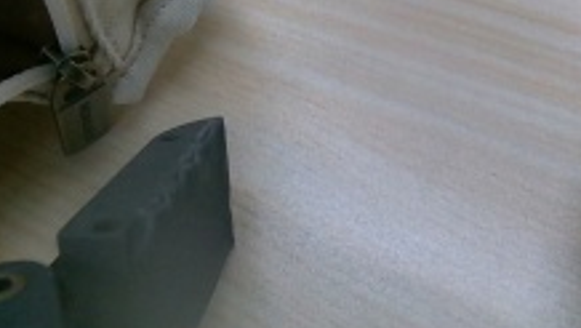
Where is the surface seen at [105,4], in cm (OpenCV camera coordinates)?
(-3.0, -2.7, 9.9)

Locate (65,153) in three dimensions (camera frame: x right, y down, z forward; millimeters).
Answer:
(-44, -2, 123)

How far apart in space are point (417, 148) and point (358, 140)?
12 mm

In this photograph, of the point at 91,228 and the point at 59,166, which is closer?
the point at 91,228

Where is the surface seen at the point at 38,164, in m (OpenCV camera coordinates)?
(-0.049, 0.000, 0.124)

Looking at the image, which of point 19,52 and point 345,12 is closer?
point 19,52

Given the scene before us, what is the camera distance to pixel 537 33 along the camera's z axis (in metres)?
0.123

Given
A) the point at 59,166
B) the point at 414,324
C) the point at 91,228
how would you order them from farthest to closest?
1. the point at 59,166
2. the point at 414,324
3. the point at 91,228

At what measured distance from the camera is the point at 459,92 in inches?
4.68

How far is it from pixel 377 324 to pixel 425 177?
0.029 metres

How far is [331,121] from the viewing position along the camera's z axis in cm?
12.0

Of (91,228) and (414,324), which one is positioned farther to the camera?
(414,324)

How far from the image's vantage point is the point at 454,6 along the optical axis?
12.8cm

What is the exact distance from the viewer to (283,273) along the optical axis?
108 millimetres

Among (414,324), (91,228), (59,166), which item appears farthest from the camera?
(59,166)

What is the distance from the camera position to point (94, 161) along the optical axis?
12.3 cm

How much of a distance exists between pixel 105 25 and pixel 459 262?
0.245 ft

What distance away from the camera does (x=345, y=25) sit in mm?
130

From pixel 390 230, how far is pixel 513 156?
29 millimetres

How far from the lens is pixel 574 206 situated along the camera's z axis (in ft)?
0.346

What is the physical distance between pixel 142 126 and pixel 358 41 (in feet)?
0.162

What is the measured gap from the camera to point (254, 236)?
112 mm
